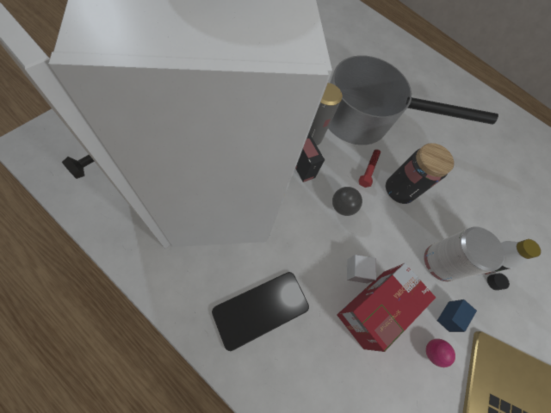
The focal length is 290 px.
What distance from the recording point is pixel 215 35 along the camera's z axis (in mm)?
193

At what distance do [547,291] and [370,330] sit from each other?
426mm

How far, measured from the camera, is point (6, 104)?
1.638 meters

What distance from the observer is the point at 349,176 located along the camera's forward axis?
2.038 feet

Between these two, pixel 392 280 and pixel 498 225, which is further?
pixel 498 225

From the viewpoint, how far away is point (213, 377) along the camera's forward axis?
1.454 feet

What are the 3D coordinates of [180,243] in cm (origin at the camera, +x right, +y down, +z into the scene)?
(-16.3, 6.4, 50.0)

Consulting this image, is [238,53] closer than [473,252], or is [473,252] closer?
[238,53]

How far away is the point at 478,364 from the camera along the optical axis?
1.613 ft

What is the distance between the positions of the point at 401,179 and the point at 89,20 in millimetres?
522

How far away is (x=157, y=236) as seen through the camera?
1.464 ft

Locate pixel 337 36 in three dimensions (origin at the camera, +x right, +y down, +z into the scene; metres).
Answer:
(0.170, -0.464, 0.798)

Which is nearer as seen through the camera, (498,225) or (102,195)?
(102,195)

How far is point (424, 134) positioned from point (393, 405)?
0.567 meters

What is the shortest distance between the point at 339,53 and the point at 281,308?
2.160 ft

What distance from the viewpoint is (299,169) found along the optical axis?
593 mm

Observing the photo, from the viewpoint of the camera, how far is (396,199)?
1.962 ft
